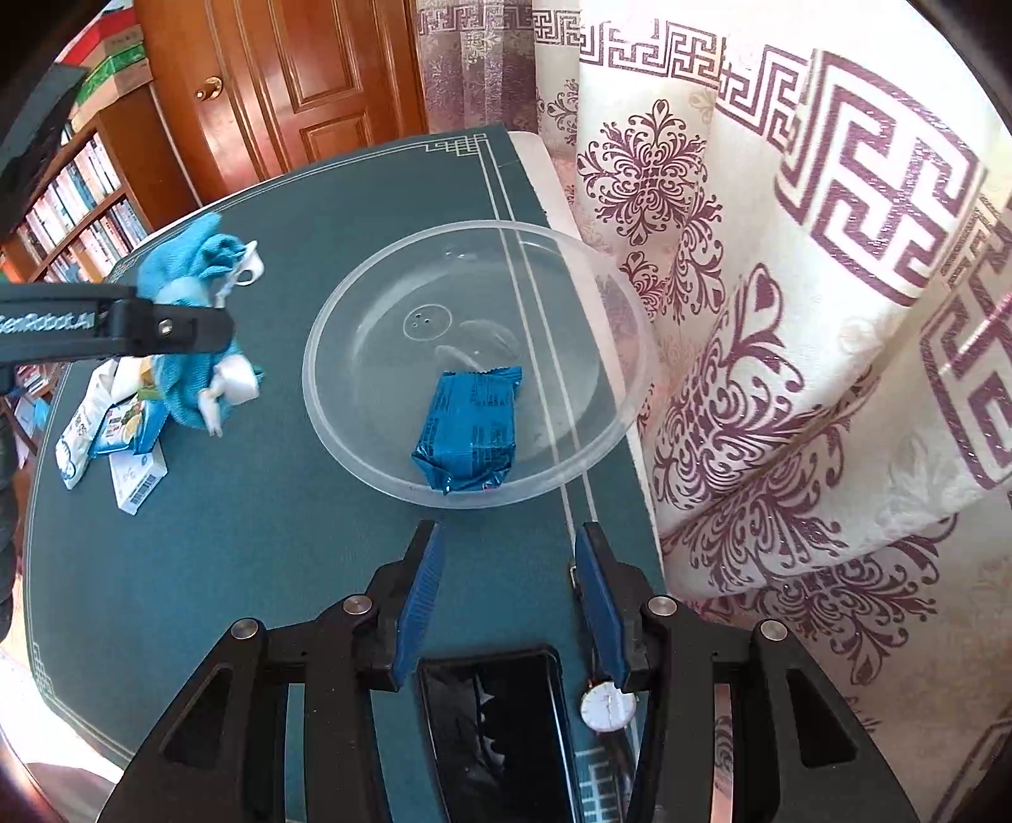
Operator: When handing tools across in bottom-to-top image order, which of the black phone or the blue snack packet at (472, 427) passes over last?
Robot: The blue snack packet.
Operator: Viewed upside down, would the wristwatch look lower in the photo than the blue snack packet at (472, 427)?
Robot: No.
